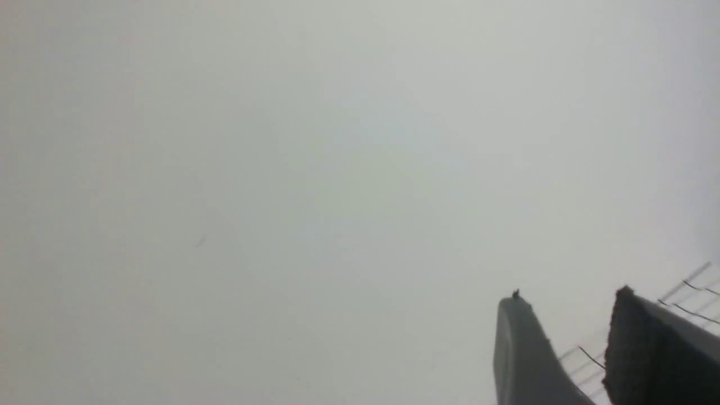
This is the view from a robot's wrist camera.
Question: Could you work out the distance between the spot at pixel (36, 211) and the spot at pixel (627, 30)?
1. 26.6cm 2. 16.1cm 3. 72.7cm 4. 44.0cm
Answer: 4.

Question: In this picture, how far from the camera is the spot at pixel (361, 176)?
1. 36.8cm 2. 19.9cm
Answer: 1.

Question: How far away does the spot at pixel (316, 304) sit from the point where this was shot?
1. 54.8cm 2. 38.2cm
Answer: 2.

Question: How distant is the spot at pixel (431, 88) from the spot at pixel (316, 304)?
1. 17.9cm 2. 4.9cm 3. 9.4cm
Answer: 1.

